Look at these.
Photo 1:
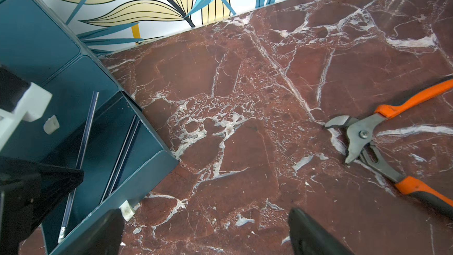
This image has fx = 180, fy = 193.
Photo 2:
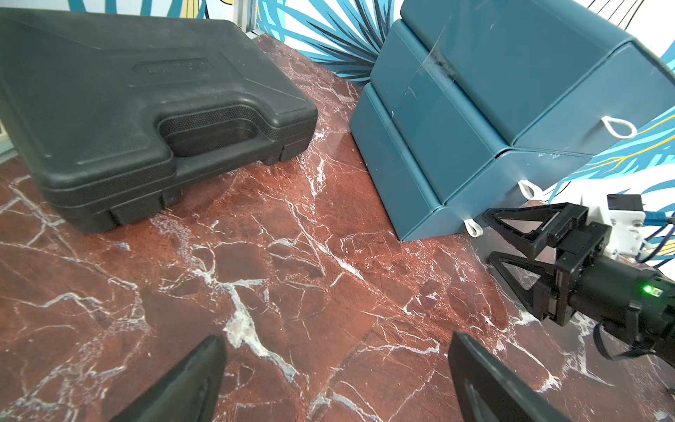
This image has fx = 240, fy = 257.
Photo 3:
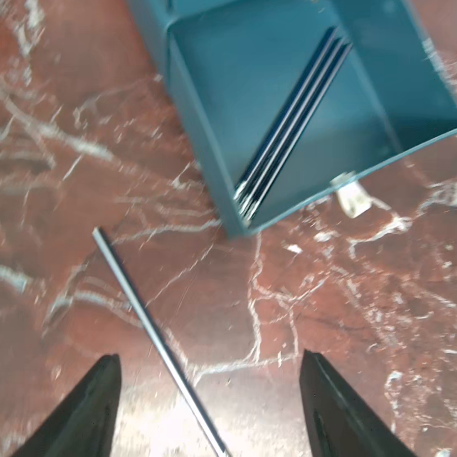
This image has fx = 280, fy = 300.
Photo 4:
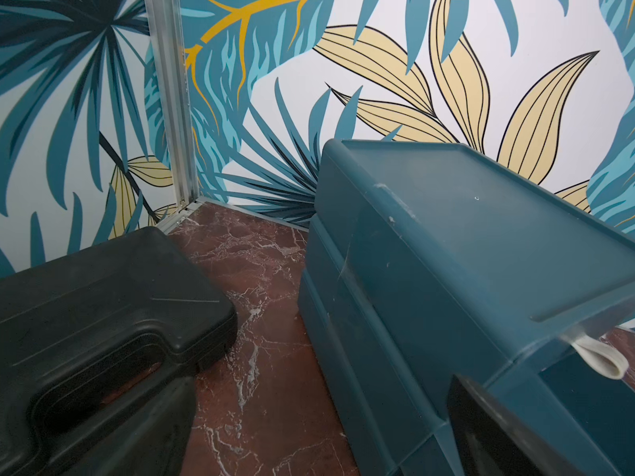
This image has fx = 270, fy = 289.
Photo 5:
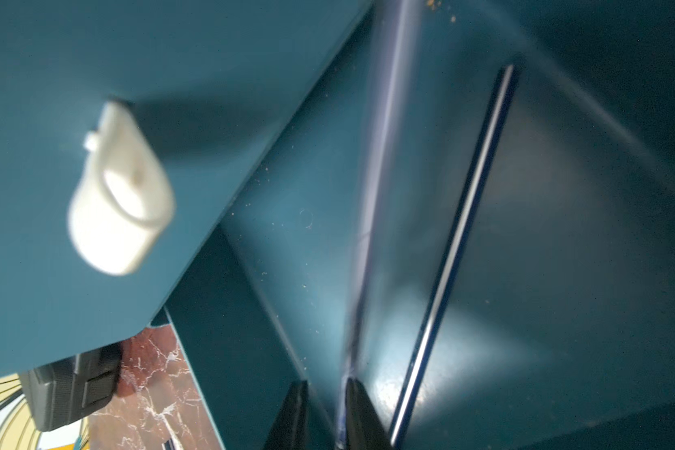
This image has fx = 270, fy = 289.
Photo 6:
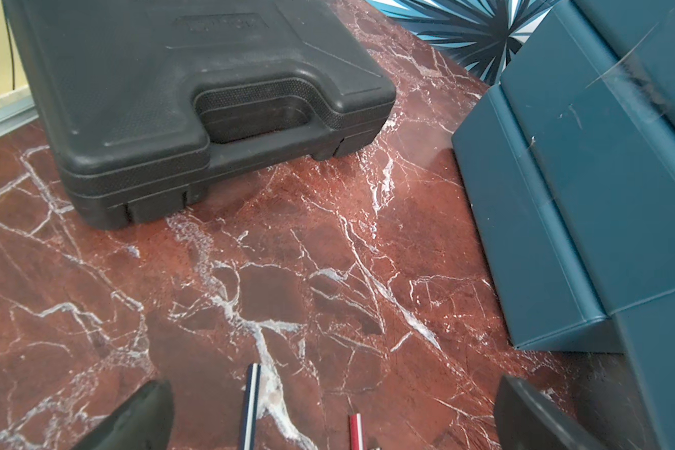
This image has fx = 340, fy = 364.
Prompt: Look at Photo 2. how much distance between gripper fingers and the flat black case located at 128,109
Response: approximately 216 mm

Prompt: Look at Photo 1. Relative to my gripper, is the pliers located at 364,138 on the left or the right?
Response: right

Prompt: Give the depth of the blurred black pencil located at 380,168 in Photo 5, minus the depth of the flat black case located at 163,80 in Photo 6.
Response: -66 mm

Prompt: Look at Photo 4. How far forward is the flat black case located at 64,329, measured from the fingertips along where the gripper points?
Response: approximately 114 mm

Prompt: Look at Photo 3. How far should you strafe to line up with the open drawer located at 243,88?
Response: right 29 mm

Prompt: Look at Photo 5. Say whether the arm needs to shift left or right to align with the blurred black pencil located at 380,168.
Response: right

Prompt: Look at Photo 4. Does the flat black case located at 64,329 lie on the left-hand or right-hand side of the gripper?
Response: left

